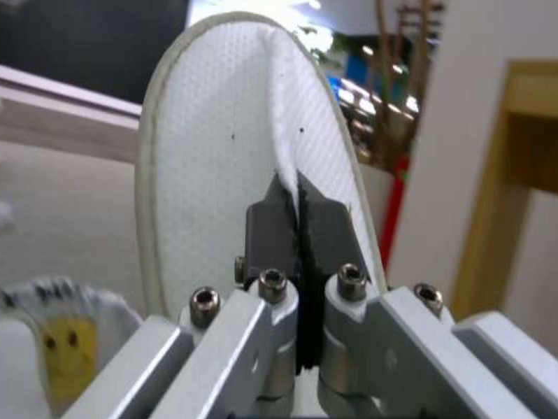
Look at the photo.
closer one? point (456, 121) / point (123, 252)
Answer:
Point (123, 252) sits closer.
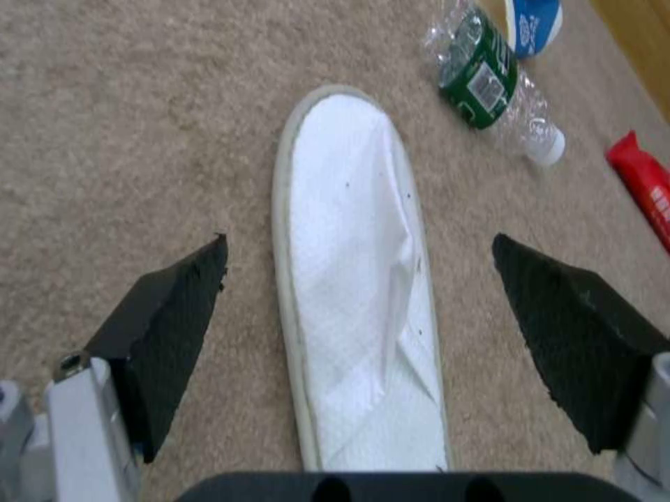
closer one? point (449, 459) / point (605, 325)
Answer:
Point (605, 325) sits closer.
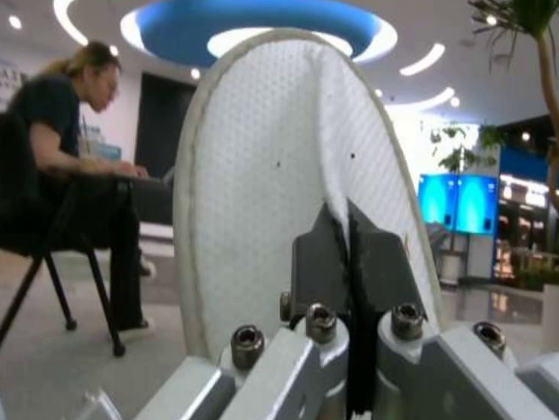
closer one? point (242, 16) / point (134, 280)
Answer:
Point (134, 280) sits closer.
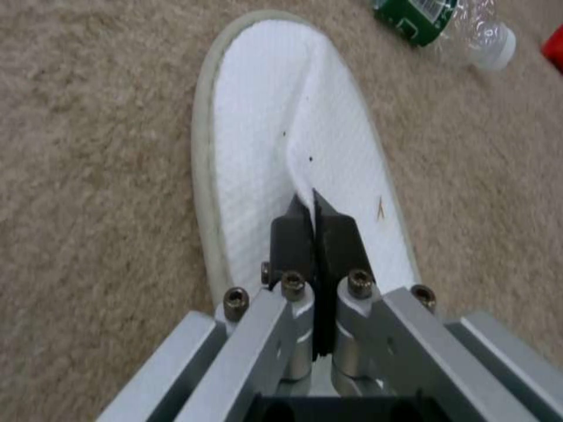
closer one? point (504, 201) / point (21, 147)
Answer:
Point (21, 147) sits closer.
